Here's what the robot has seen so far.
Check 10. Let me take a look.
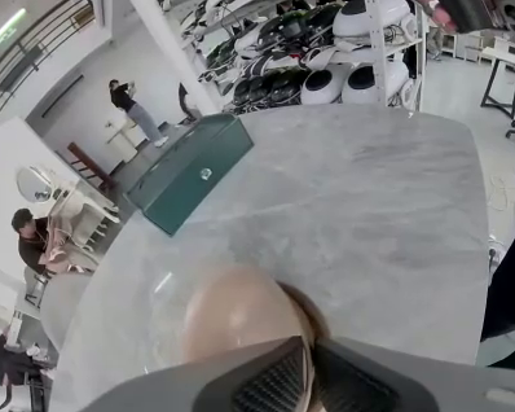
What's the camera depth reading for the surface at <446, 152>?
8.1 inches from the camera.
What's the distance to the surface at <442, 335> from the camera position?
The depth is 3.6 inches.
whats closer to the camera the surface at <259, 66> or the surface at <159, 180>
The surface at <159, 180> is nearer.
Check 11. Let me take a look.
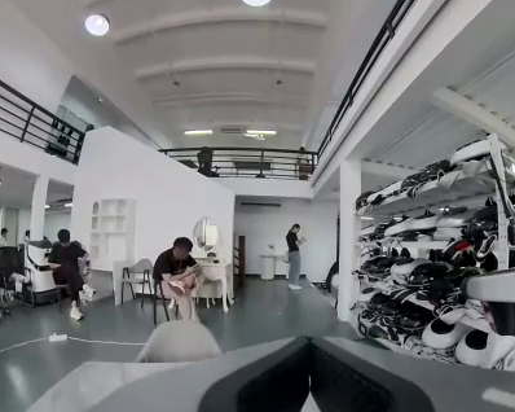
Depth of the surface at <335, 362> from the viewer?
2.6 inches.
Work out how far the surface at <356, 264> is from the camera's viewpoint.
Estimated at 97.4 inches.
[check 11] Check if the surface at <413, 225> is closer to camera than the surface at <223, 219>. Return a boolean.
True
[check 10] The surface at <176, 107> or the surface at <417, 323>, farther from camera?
I think the surface at <176, 107>.
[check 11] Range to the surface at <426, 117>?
68.9 inches, roughly.
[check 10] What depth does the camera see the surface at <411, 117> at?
That's 11.4 inches.
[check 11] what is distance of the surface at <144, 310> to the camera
Depth: 118.2 inches.
